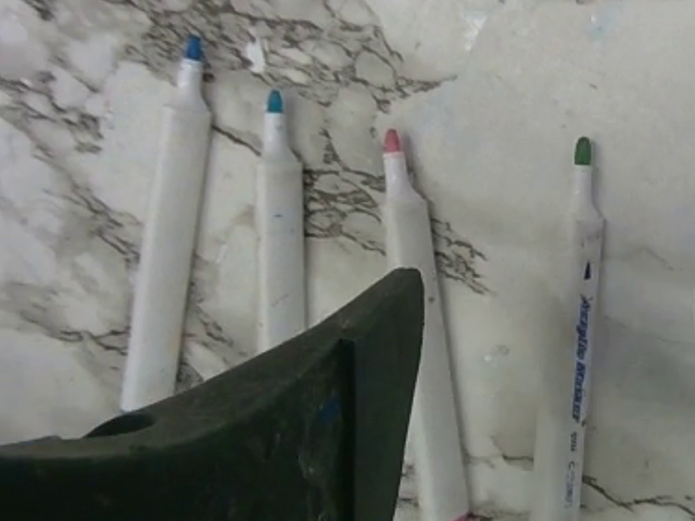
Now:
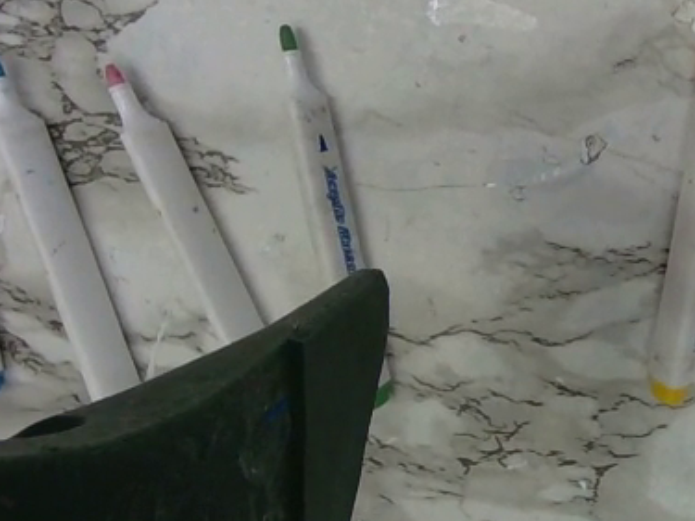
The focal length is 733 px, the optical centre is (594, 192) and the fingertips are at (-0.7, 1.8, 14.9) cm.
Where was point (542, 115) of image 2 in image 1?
out of view
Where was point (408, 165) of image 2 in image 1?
[667, 314]
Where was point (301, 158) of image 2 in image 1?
[565, 282]
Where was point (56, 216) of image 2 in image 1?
[286, 266]
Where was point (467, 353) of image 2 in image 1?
out of view
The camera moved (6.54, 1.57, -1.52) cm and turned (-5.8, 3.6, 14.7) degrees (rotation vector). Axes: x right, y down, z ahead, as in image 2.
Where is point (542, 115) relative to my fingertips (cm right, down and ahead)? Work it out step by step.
Match in image 1: out of view, so can't triangulate
Estimated depth: about 20.6 cm
Right of the camera = (x - centre x) * depth / focal length = (542 - 594) * 20.6 / 733 = -1.5 cm
Down from the camera = (y - centre y) * depth / focal length = (115 - 192) * 20.6 / 733 = -2.2 cm
Offset = (right, down, depth) - fingertips = (-1.5, -2.2, 20.6) - (-0.7, 1.8, 14.9) = (-0.8, -4.0, 5.7) cm
Would the fingertips close on that exact spot? no
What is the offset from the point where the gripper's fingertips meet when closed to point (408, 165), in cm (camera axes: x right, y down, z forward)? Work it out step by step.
Match in image 1: (667, 314)
Lens distortion: small
With the camera's turn undone = (667, 314) rotated by (5.8, -3.6, -14.7) degrees = (639, 223)
Shift in x = 639 - 408 = 231 px
Pixels from centre = 639 - 594 = 45 px
Depth = (focal length * move right - pixels from centre * move ahead) / shift = (733 * 6.54 - 45 * (-1.52)) / 231 = (4793.82 - (-68.4)) / 231 = 4862.22 / 231 = 21.0 cm
Right of the camera = (x - centre x) * depth / focal length = (408 - 594) * 21.0 / 733 = -5.3 cm
Down from the camera = (y - centre y) * depth / focal length = (165 - 192) * 21.0 / 733 = -0.8 cm
Offset = (right, down, depth) - fingertips = (-5.3, -0.8, 21.0) - (-0.7, 1.8, 14.9) = (-4.6, -2.6, 6.1) cm
Would the fingertips close on that exact spot? no
